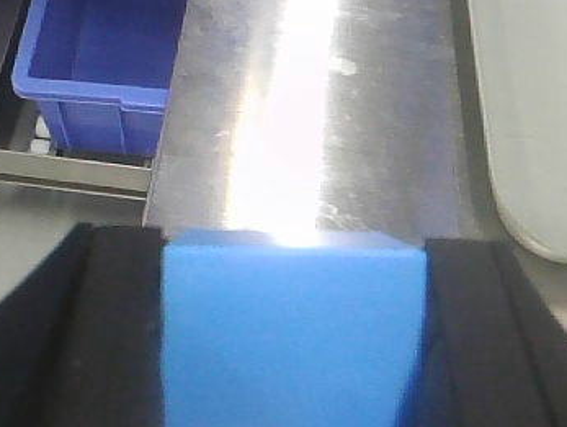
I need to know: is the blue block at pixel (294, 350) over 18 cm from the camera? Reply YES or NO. NO
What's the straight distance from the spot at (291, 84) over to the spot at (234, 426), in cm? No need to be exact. Close to 25 cm.
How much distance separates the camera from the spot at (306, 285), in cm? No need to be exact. 11 cm, roughly.
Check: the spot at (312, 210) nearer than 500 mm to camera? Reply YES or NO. YES
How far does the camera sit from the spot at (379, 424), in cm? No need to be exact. Estimated at 11 cm.
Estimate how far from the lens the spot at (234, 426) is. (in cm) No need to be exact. The depth is 11 cm.
